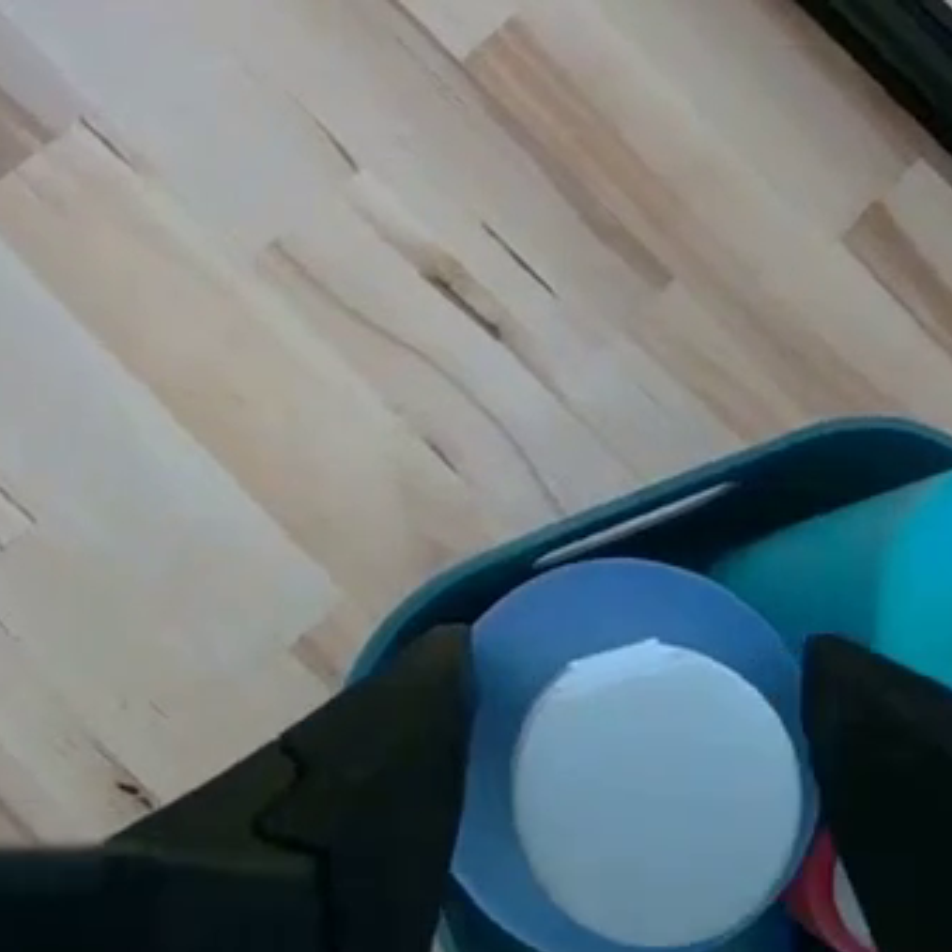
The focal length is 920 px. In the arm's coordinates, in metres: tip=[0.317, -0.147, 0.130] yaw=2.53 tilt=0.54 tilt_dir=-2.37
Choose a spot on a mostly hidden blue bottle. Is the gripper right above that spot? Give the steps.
Mostly hidden blue bottle: pixel (623, 759)
Spot straight below the gripper: (643, 666)
Offset right in the image ≈ -0.006 m
Offset up in the image ≈ -0.009 m
Image right, in the arm's axes = (cos(yaw), sin(yaw)) = (cos(2.53), sin(2.53)) = (-0.819, 0.574)
Image up, in the arm's axes = (-sin(yaw), cos(yaw)) = (-0.574, -0.819)
Move = offset right · image right + offset up · image up = -0.006 · (-0.819, 0.574) + (-0.009) · (-0.574, -0.819) = (0.010, 0.004) m
Target = tip + move = (0.317, -0.147) + (0.010, 0.004) = (0.327, -0.143) m
Length of the move = √(0.010² + 0.004²) = 0.011 m
Lined up (within 0.02 m)? 0.011 < 0.02, so yes
